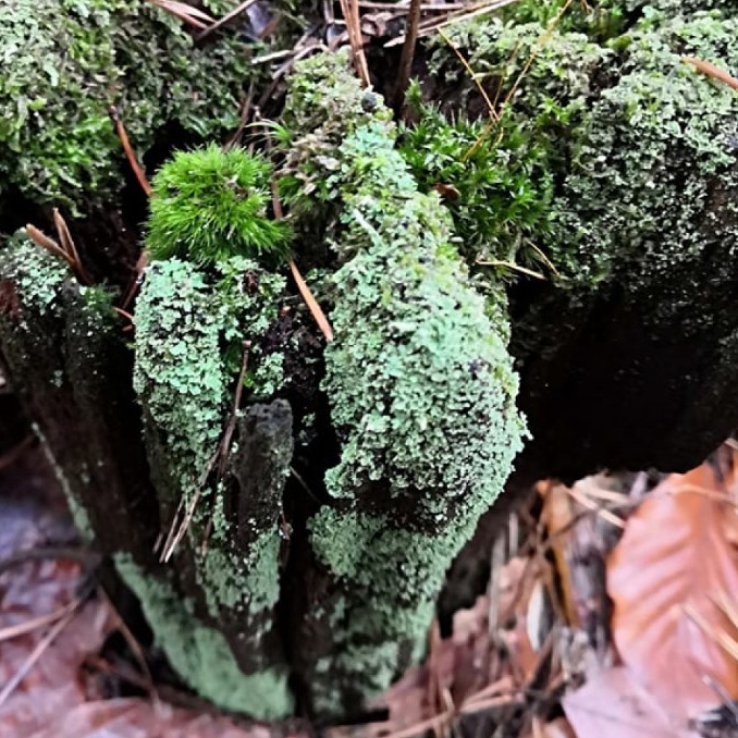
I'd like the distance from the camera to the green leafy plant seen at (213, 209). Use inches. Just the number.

11.1

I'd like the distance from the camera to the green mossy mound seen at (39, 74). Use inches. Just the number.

11.5

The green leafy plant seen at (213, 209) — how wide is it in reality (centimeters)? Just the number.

3.0

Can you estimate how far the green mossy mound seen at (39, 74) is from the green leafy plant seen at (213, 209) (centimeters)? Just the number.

5.2

